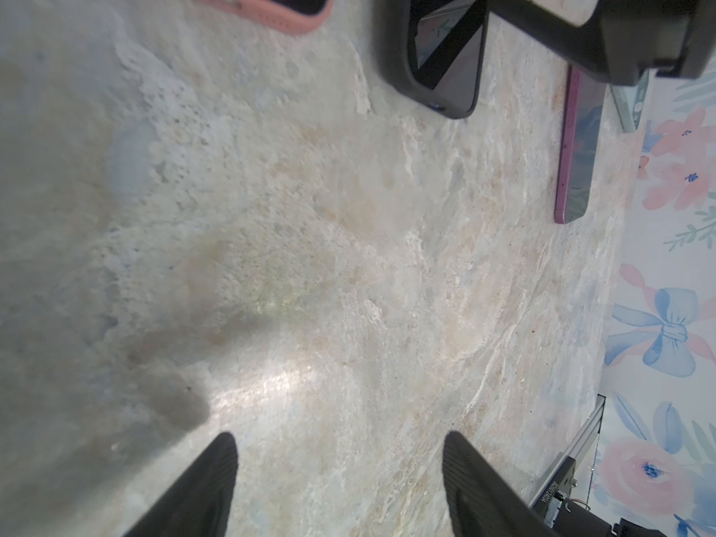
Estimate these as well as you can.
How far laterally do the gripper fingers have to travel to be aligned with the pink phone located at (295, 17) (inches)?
left 0.5
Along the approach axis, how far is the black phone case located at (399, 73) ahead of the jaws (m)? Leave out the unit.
0.090
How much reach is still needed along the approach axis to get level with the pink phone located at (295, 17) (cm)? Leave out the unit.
5.6
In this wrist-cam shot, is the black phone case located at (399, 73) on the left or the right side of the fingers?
right
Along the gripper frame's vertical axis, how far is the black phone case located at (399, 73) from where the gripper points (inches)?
up 4.0
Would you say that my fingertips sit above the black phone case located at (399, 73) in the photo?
no
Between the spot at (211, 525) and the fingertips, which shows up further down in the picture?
the spot at (211, 525)
